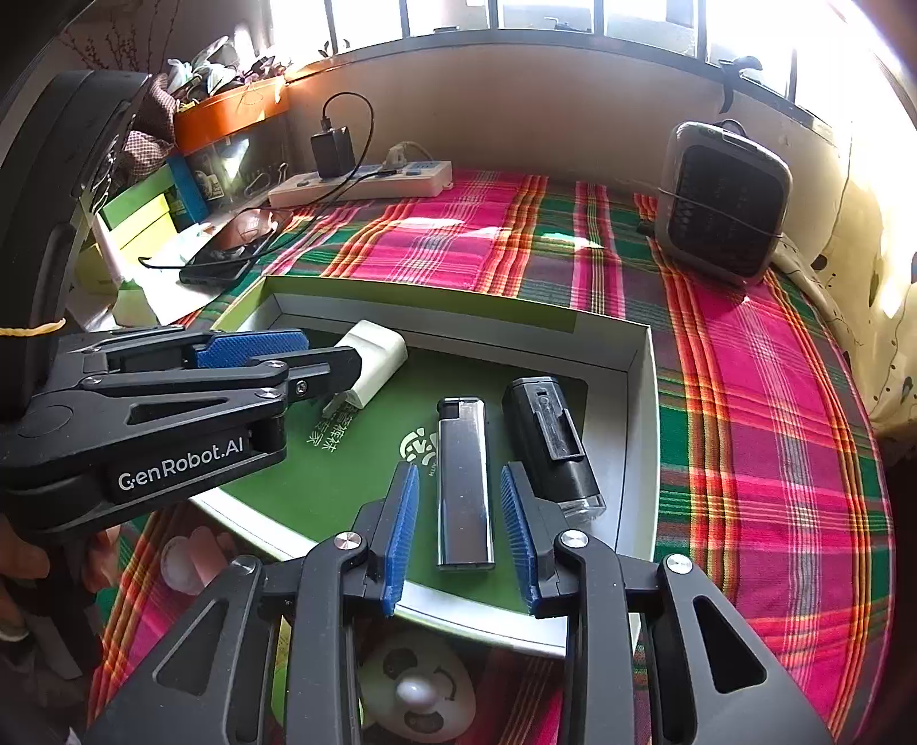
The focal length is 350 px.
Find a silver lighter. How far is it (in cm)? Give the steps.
Position in the image: (463, 485)
Endpoints: (437, 483), (488, 482)
Size in the image = √((488 − 437)² + (483 − 482)²) = 51 px
Physical size ≈ 2.0 cm
Depth = focal length × physical size / size in the image = 350 × 2.0 / 51 = 13.7 cm
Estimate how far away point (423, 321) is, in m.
0.199
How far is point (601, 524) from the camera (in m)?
0.132
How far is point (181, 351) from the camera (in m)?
0.117
